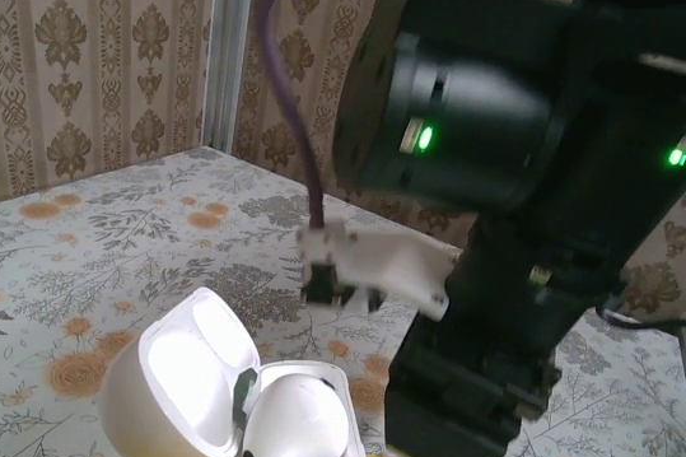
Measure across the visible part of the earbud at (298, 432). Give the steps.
Actual size ≈ 1.6 cm
Edges: (245, 432), (348, 432)
Apparent size = 348 - 245 = 103 px
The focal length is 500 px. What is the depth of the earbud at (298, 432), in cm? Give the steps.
Distance = focal length · actual size / apparent size = 500 · 1.6 / 103 = 7.8 cm
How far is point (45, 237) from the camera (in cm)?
50.5
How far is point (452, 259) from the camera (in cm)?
24.9
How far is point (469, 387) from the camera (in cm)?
20.3
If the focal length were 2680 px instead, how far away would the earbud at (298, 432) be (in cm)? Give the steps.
Distance = focal length · actual size / apparent size = 2680 · 1.6 / 103 = 41.6 cm
